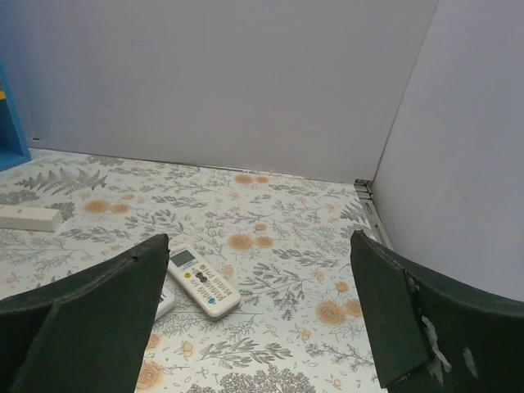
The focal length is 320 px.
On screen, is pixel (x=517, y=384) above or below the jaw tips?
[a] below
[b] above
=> [a]
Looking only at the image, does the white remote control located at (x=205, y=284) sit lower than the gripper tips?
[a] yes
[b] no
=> [a]
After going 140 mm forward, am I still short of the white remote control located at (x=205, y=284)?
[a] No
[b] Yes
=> [a]
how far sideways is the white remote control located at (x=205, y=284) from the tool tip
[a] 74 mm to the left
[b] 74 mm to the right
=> [a]
